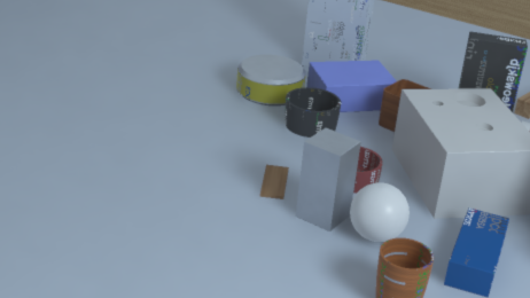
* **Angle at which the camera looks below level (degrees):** 29°
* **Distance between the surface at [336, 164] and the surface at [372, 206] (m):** 0.05 m
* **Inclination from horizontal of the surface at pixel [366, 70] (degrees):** 0°
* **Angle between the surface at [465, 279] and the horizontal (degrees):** 90°
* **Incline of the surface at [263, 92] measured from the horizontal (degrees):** 90°
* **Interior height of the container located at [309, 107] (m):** 0.03 m
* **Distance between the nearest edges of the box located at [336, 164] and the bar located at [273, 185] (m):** 0.03 m
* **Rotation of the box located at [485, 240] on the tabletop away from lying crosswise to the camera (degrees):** 68°
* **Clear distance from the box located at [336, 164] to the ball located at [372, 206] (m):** 0.01 m
